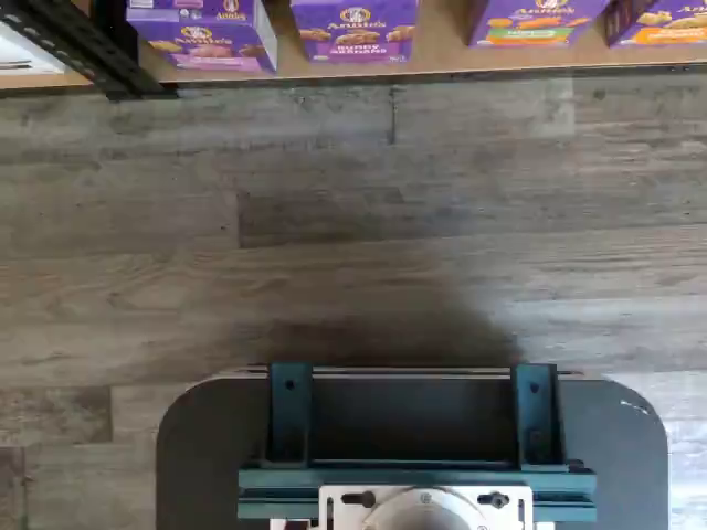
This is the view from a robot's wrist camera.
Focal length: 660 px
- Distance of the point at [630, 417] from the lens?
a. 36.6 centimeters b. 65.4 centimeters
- b
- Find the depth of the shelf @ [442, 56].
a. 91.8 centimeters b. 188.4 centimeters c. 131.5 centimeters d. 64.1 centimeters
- a
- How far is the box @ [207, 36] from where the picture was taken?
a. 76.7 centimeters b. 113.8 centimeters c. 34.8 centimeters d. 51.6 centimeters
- a
